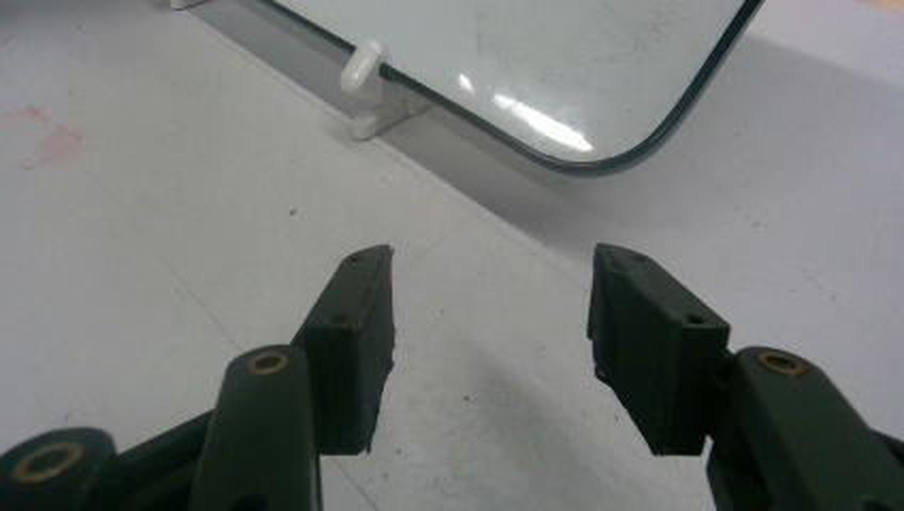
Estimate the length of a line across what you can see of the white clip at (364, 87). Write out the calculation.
Physical size ≈ 3.3 cm
Edge pixels: (346, 66), (394, 123)
Size in the image = √((394 − 346)² + (123 − 66)²) = 75 px
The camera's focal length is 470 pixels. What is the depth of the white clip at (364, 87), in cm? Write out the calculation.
Distance = focal length × physical size ÷ size in the image = 470 × 3.3 ÷ 75 = 20.7 cm
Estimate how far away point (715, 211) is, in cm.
18.0
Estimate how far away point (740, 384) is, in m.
0.065
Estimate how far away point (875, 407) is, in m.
0.136
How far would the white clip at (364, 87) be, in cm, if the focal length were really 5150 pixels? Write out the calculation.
Distance = focal length × physical size ÷ size in the image = 5150 × 3.3 ÷ 75 = 226.6 cm
